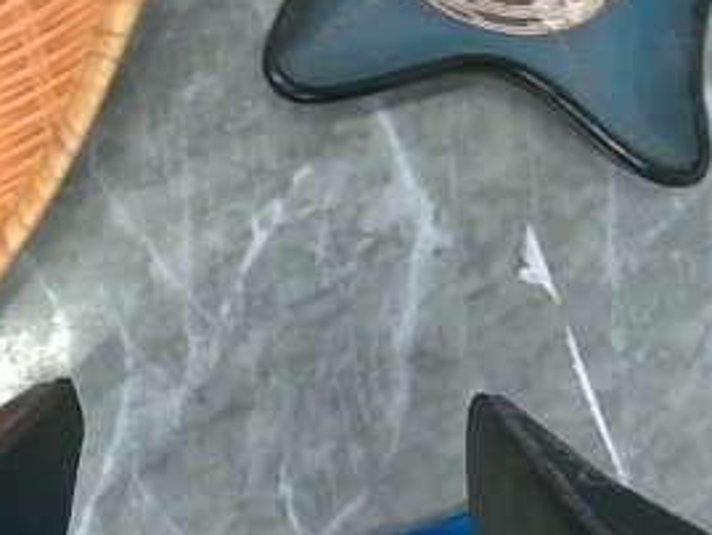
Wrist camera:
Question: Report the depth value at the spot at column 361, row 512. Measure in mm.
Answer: about 335mm

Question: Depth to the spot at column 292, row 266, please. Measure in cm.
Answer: about 33.6cm

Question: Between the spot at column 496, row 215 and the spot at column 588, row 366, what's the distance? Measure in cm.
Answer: about 6.1cm

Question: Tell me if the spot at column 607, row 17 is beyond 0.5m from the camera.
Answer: no

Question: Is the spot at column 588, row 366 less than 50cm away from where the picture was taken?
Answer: yes

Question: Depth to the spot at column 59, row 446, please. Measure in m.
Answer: about 0.137m

